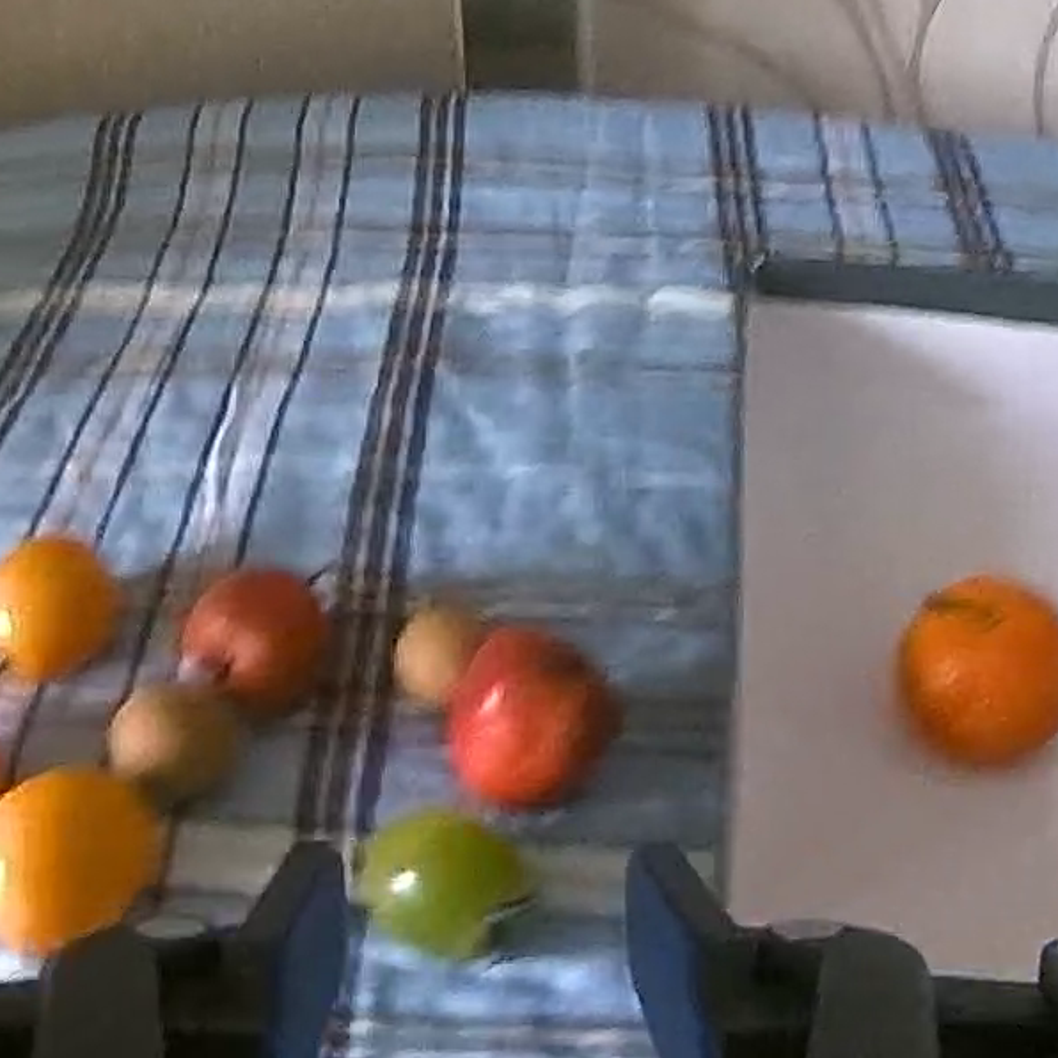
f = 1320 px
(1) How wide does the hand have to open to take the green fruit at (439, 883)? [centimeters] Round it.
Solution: Approximately 3 cm.
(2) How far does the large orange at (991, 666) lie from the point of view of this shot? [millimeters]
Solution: Approximately 240 mm.
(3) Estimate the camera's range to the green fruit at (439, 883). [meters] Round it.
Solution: Approximately 0.23 m.
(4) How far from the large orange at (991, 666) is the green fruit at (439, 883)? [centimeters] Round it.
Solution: Approximately 11 cm.
